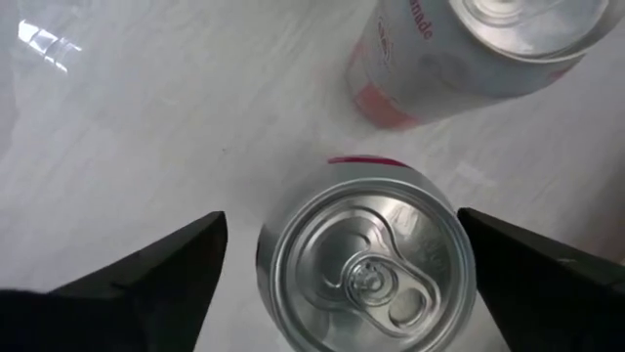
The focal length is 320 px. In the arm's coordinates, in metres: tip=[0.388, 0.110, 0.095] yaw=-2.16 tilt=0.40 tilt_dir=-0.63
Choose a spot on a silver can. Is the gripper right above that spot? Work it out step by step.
Silver can: pixel (365, 270)
Going straight down, the gripper lands at: (341, 230)
Gap right in the picture ≈ 0.007 m
Gap up in the picture ≈ -0.011 m
Picture right, in the arm's axes = (cos(yaw), sin(yaw)) = (cos(-2.16), sin(-2.16)) = (-0.556, -0.831)
Picture up, in the arm's axes = (-sin(yaw), cos(yaw)) = (0.831, -0.556)
Move = gap right * picture right + gap up * picture up = 0.007 * (-0.556, -0.831) + (-0.011) * (0.831, -0.556) = (-0.013, 0.000) m
New position = tip + move = (0.388, 0.110) + (-0.013, 0.000) = (0.375, 0.110) m
Distance to move = sqrt((-0.013)^2 + 0.000^2) = 0.013 m
Lined up (within 0.02 m)? 0.013 < 0.02, so yes
